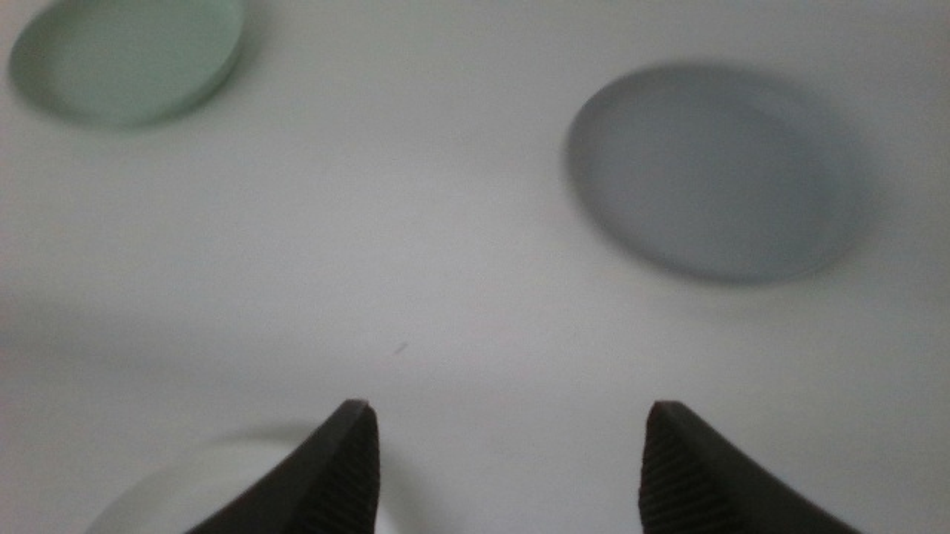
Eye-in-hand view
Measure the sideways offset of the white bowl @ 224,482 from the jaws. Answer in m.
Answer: My estimate is 0.144 metres left.
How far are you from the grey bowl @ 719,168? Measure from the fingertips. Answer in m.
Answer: The gap is 0.369 metres.
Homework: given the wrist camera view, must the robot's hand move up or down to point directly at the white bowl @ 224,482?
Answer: Down in the wrist-cam view.
